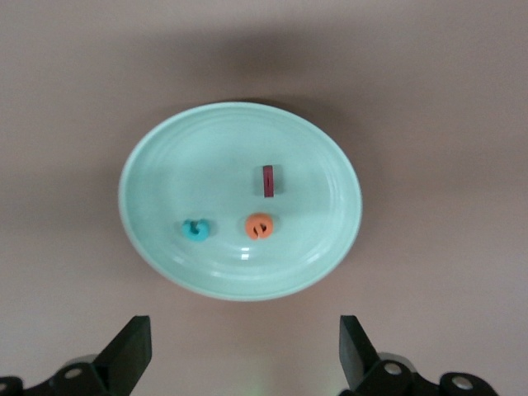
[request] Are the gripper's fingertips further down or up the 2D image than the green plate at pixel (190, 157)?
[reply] down
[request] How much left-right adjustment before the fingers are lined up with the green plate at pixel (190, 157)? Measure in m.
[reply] left: 0.051
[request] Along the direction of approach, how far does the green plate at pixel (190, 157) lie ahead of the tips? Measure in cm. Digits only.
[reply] 10.1
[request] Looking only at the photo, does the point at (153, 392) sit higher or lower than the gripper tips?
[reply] lower
